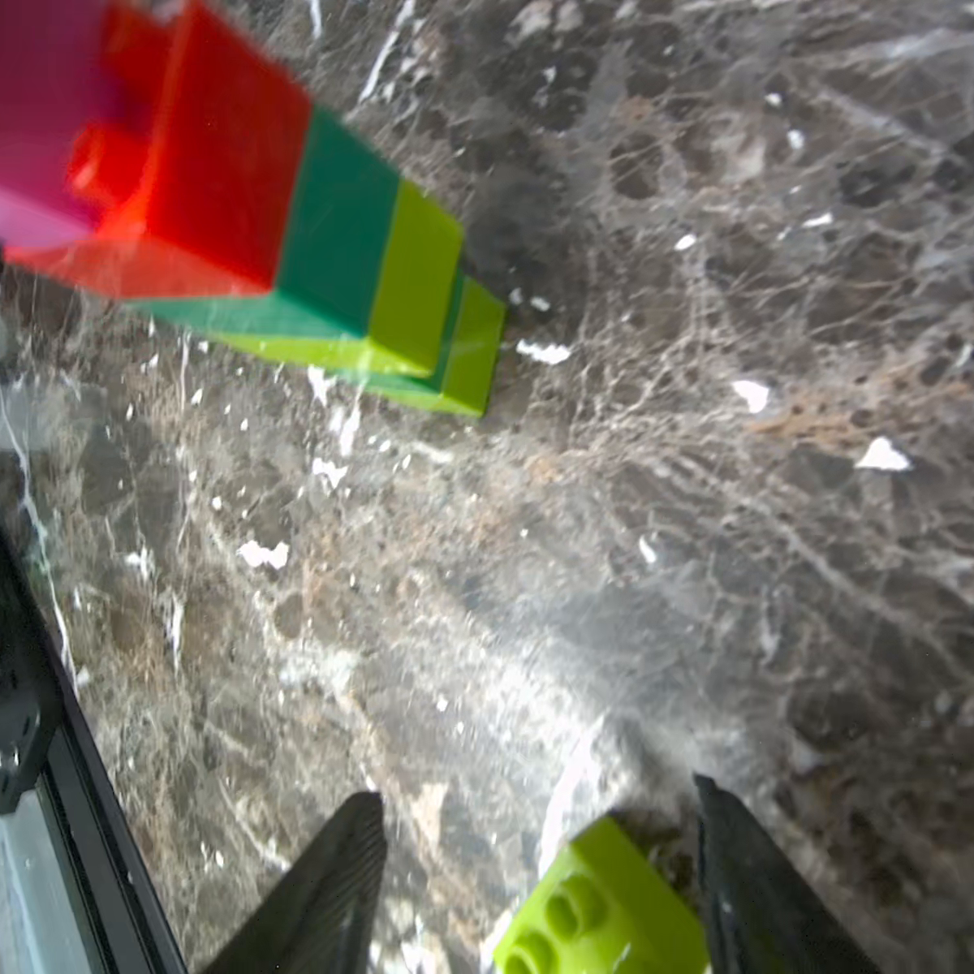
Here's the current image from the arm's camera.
1. Sideways and up-down adjustment to point the claw at the loose lime lego brick located at (x=601, y=915) in centimetres?
right 1.2 cm, down 2.6 cm
2. Exercise: find the lateral displacement from the fingertips to the red block located at (x=234, y=195). Report lengths in centimetres.
left 4.6 cm
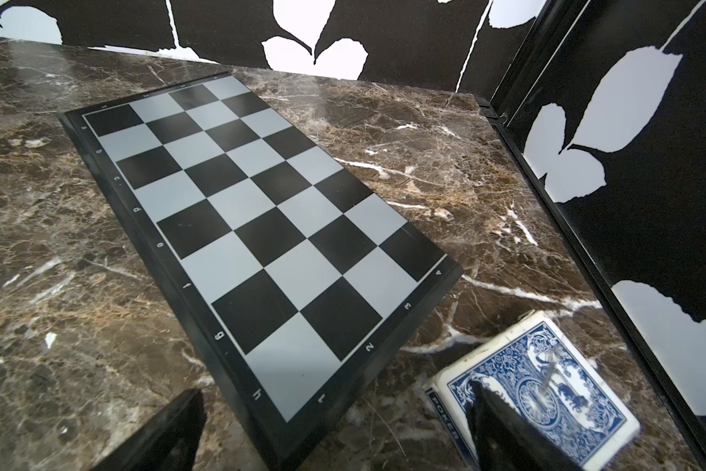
3. Sideways and up-down adjustment to point the claw at the black-and-grey checkered board located at (x=245, y=216) in centimetres?
left 5.8 cm, up 2.7 cm
4. Exercise: find the lateral displacement from the fingertips to the blue poker card deck located at (x=535, y=385). Report lengths in centimetres.
right 10.8 cm
